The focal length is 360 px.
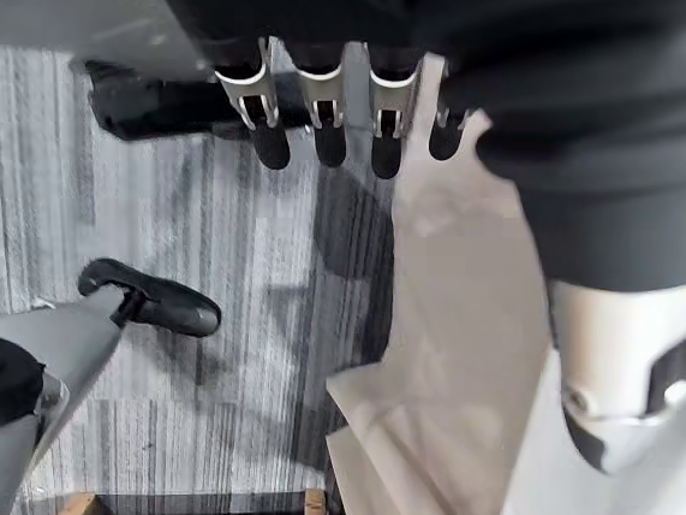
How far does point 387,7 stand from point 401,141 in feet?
0.315

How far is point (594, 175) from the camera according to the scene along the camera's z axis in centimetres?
5.1

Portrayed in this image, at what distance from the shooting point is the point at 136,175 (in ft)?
1.930

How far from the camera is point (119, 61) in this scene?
196 mm

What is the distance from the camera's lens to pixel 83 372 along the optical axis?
1.131 ft

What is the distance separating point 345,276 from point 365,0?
0.611 meters

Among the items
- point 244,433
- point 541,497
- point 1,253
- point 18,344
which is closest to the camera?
point 541,497

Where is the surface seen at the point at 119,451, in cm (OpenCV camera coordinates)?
(-41.7, 36.3, 69.2)

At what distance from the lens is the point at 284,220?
2.069ft

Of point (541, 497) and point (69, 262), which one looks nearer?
point (541, 497)

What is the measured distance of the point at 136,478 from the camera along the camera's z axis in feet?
2.335

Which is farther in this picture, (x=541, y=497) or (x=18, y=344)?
(x=18, y=344)

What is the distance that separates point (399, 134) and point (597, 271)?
4.27 inches

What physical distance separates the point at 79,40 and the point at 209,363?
1.985ft

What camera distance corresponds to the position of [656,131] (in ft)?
0.150

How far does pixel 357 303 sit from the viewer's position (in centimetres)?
68.7

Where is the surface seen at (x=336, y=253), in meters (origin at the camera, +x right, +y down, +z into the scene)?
(-0.010, -0.007, 0.656)

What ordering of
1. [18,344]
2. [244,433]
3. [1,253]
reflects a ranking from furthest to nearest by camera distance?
[244,433], [1,253], [18,344]

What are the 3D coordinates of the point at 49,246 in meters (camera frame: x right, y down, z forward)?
(-0.464, -0.017, 0.601)

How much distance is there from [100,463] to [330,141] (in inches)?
32.29

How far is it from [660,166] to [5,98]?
0.748m

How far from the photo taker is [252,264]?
0.642 metres
